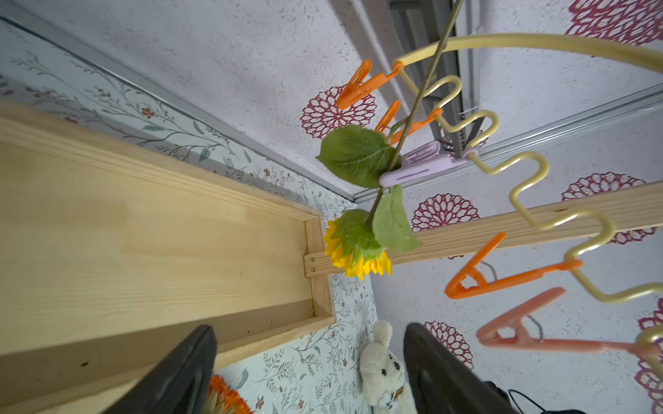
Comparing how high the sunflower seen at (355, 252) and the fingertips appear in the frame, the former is higher.
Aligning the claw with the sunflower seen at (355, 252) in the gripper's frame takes 1.7 inches right and 2.7 inches down.
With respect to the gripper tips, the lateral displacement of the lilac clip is 3.7 inches right.
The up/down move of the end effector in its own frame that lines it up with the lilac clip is 1.2 inches up.
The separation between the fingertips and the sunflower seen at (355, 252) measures 6.4 inches.
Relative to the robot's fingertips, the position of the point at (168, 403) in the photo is lower.
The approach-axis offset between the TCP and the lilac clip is 5.2 inches.
